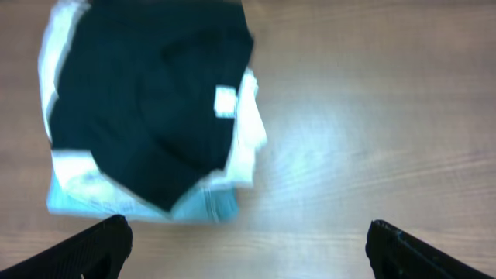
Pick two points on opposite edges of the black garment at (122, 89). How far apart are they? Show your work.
Real size ~ 17.1 cm
Opposite edges: (59, 76), (213, 110)
Apparent size = sqrt((213 - 59)**2 + (110 - 76)**2) = 158 px
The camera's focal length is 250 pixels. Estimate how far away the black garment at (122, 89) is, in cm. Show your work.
Distance from the camera = focal length * real size / apparent size = 250 * 17.1 / 158 = 27.1 cm
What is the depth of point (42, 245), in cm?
37.2
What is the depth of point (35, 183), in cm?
38.0
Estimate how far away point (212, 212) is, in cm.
34.5
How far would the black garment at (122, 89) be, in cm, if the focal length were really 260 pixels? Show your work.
Distance from the camera = focal length * real size / apparent size = 260 * 17.1 / 158 = 28.1 cm
